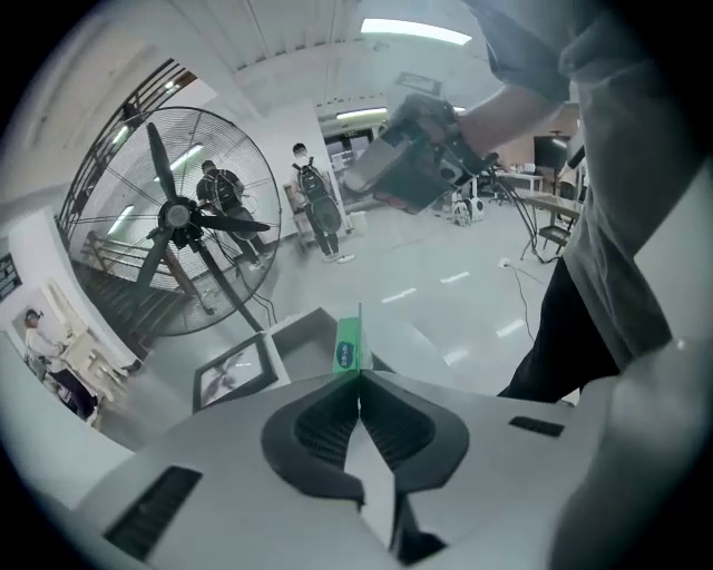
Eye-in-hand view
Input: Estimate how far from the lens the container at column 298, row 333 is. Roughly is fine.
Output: 13 in.
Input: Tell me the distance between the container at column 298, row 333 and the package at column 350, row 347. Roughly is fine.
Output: 10 in.
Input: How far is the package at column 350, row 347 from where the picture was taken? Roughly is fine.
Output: 5 in.
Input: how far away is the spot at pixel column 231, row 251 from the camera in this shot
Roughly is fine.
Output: 23 in.
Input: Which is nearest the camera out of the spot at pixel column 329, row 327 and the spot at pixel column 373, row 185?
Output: The spot at pixel column 373, row 185.
